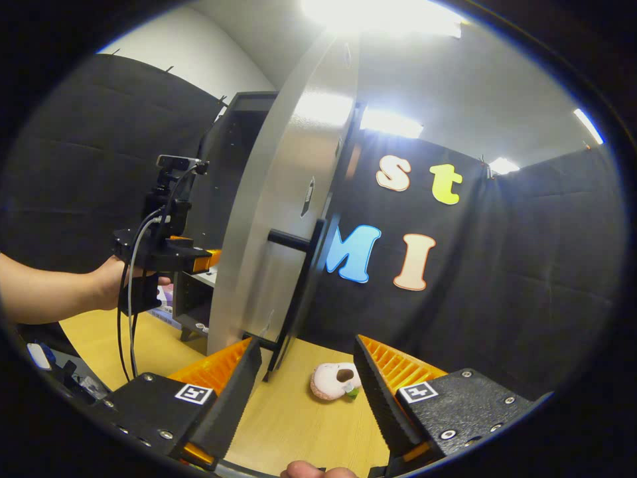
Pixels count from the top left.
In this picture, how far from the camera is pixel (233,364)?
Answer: 9.1cm.
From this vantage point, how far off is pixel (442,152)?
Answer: 102.1cm.
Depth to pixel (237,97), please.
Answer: 59.0cm.
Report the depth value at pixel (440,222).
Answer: 96.8cm.
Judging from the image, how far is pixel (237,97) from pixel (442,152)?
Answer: 112.9cm.
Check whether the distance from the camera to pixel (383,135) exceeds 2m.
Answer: No.
